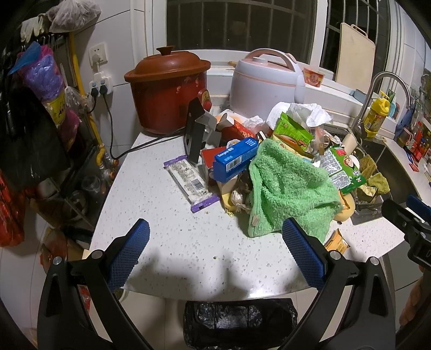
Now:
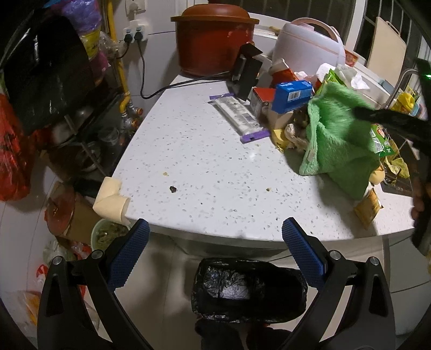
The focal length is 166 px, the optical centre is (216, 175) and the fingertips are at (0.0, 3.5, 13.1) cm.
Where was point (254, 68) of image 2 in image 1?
[199, 131]
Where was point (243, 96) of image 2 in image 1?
[194, 158]
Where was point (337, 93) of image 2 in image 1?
[277, 154]
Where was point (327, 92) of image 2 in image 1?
[266, 154]
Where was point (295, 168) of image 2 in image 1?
[245, 231]
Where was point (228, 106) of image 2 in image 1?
[179, 173]
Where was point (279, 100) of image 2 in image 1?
[218, 172]
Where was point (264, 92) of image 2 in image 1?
[210, 157]
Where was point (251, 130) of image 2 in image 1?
[199, 199]
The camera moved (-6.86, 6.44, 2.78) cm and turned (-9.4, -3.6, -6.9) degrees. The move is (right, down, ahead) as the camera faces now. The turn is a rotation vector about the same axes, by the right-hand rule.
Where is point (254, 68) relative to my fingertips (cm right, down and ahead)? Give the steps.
Same point in image 1: (199, 131)
Lens distortion: too large to triangulate
Depth ≈ 24.4 cm
Right of the camera ≈ 6.8 cm
Down from the camera ≈ -18.8 cm
Offset = (right, down, depth) - fingertips = (6.8, -18.8, 24.4) - (0.0, 3.5, 13.1) = (6.8, -22.3, 11.3) cm
Would the fingertips close on that exact spot? no
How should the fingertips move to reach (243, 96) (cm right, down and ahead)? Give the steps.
Same point in image 1: (194, 158)
Lens distortion: too large to triangulate
Depth ≈ 29.3 cm
Right of the camera ≈ 5.1 cm
Down from the camera ≈ -15.2 cm
Offset = (right, down, depth) - fingertips = (5.1, -15.2, 29.3) - (0.0, 3.5, 13.1) = (5.1, -18.7, 16.2) cm
Would the fingertips close on that exact spot? no
